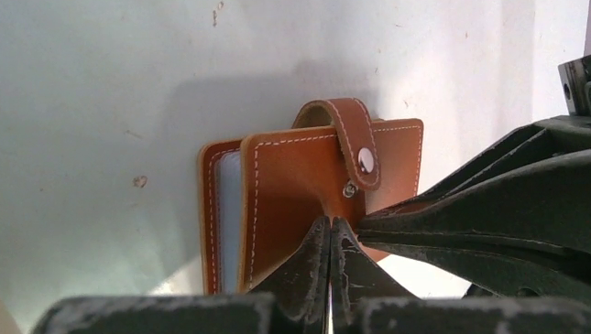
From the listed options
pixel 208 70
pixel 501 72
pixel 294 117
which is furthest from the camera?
pixel 501 72

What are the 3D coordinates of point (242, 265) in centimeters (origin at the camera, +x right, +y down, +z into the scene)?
(-1.6, 3.1, 12.5)

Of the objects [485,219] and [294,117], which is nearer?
[485,219]

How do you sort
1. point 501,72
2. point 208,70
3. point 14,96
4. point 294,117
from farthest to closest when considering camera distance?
point 501,72
point 294,117
point 208,70
point 14,96

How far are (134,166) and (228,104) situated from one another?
0.037 meters

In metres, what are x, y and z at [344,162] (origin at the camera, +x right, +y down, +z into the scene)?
(0.019, -0.002, 0.147)

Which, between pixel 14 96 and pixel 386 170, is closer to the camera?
pixel 14 96

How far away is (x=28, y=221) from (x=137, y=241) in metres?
0.029

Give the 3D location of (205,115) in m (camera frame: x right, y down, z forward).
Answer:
(-0.029, -0.017, 0.135)

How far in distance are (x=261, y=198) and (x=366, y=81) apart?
0.303ft

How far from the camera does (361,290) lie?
0.256ft

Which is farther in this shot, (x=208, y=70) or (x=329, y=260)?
(x=208, y=70)

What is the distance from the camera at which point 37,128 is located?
0.104m

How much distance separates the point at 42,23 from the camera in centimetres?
10.1

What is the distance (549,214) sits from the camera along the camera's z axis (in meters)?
0.081

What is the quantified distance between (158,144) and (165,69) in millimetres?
23

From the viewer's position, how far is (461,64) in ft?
0.811

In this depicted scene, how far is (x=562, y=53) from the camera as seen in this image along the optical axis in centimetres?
39.5

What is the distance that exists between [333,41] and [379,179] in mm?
62

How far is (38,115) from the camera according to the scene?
104mm

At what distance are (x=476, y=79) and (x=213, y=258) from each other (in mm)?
221

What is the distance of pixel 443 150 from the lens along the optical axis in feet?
0.833

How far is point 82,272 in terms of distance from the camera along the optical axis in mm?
119
